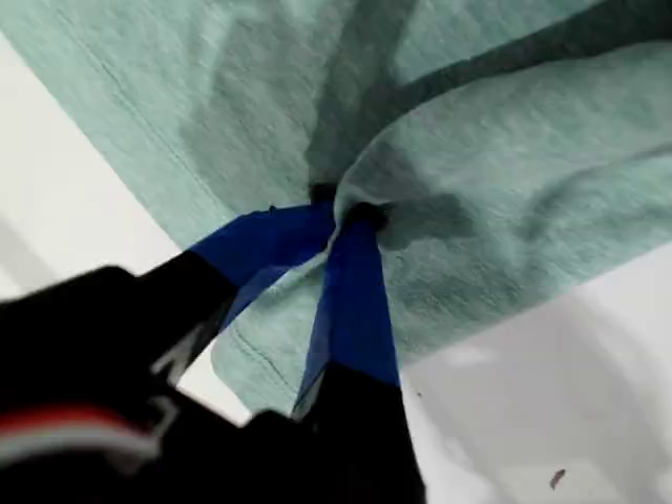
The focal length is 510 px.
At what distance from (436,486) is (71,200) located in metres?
0.18

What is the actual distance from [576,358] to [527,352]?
13mm

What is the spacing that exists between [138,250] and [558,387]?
5.95 inches

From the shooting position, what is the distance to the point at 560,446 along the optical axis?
16.5 cm

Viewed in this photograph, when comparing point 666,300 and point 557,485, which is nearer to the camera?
point 666,300

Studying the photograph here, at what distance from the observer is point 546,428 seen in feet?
0.53

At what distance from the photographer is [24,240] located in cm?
21.9

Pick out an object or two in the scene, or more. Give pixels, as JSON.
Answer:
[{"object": "tshirt", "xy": [504, 159]}]

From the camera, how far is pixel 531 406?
16.0 centimetres

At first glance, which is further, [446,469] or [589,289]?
[446,469]

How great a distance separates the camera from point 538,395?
0.16 meters

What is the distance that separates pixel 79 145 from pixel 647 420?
19.6 cm

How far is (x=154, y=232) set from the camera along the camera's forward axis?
0.19 m

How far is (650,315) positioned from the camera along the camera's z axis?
12.9cm

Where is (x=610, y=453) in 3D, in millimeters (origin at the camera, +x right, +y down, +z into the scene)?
(84, 61, 158)

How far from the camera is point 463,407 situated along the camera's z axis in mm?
173

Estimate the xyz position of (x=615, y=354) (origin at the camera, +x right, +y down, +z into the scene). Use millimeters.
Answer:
(75, 27, 138)
